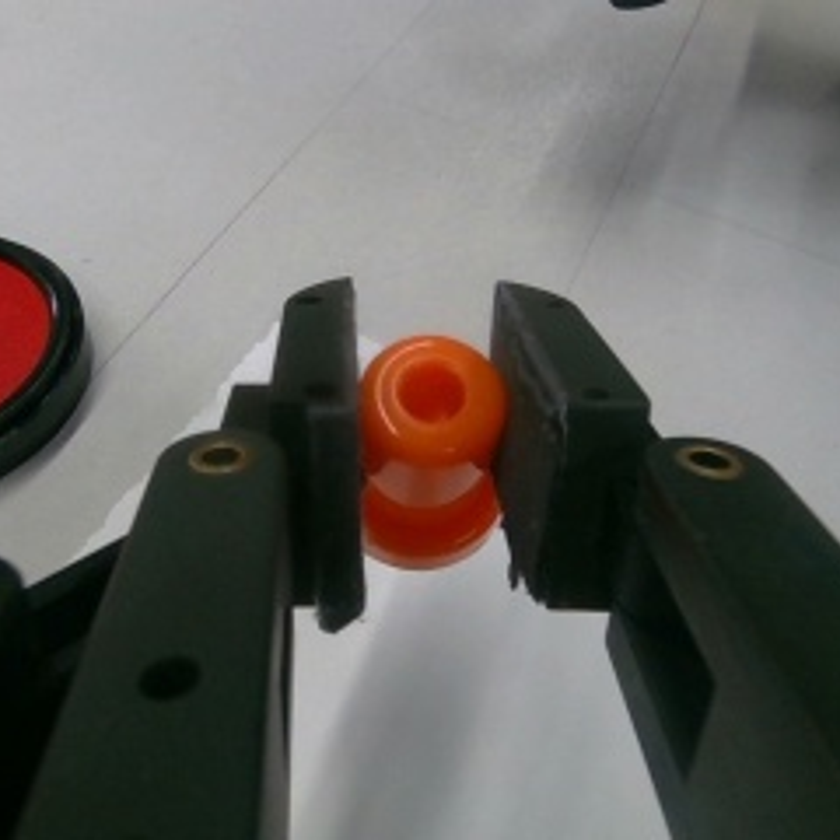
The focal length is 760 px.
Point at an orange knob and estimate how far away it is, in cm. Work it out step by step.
Location: (428, 383)
Opposite edges: (434, 337), (434, 565)
Span in the image = 565 − 337 = 228 px
Physical span ≈ 3.0 cm
Distance from the camera = focal length × physical span ÷ span in the image = 760 × 3.0 ÷ 228 = 10.0 cm
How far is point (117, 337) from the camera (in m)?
0.186
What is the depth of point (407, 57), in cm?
26.5
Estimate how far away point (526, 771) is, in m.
0.136
